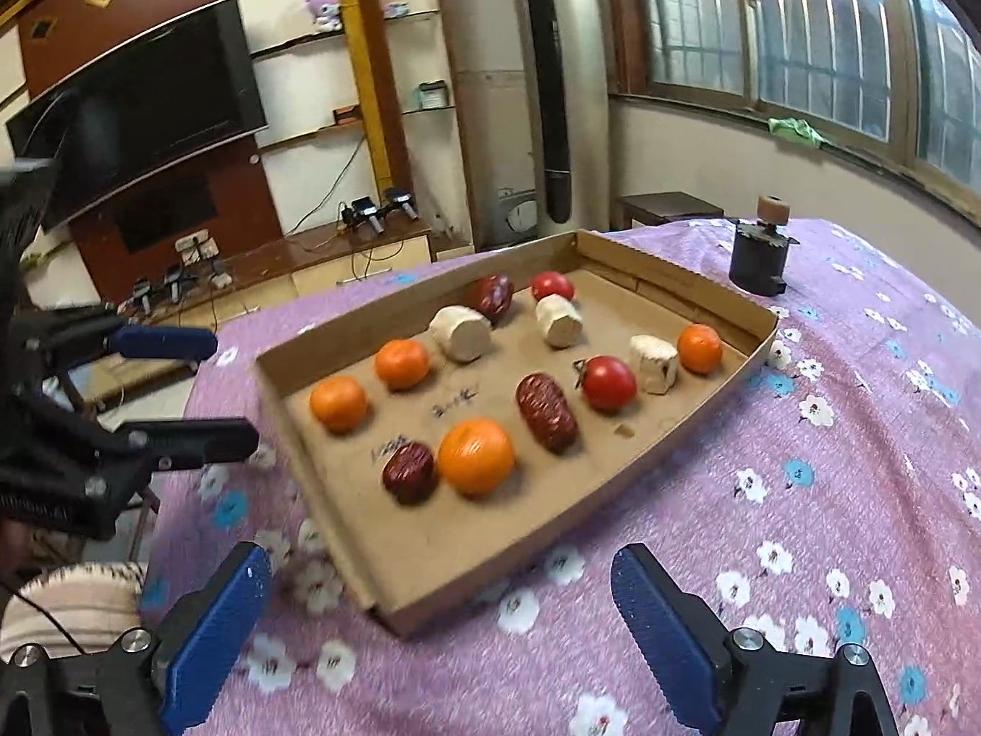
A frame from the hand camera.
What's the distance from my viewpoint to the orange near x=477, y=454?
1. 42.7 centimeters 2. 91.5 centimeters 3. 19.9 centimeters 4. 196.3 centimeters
3
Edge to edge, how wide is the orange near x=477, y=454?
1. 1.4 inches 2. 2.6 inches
1
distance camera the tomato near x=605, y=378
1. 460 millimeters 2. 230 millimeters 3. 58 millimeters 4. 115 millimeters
2
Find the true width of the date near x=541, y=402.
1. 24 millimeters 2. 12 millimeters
1
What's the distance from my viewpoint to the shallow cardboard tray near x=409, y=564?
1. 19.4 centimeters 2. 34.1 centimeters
1
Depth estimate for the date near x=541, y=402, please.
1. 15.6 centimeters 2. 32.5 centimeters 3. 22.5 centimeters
3
